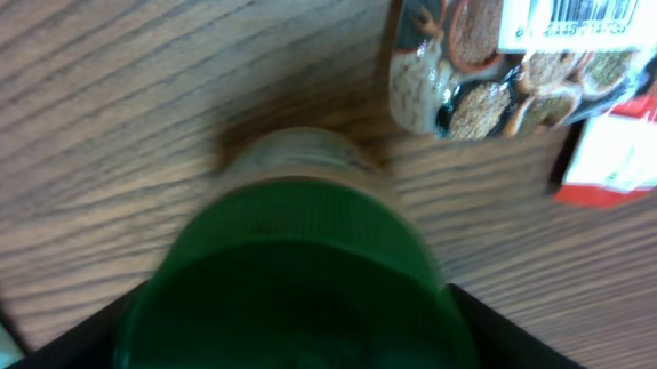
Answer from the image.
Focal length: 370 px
Operator: wrist cam says up or down from the gripper axis for the printed label at (583, 6)?
[1] down [2] up
Robot: 2
Operator: How far in the gripper's pointing direction does the printed label at (583, 6) lie beyond the fingertips? (Unit: inches)
Robot: 1.0 in
Operator: gripper to the printed label at (583, 6): go left or go right?
[1] left [2] right
Robot: 2
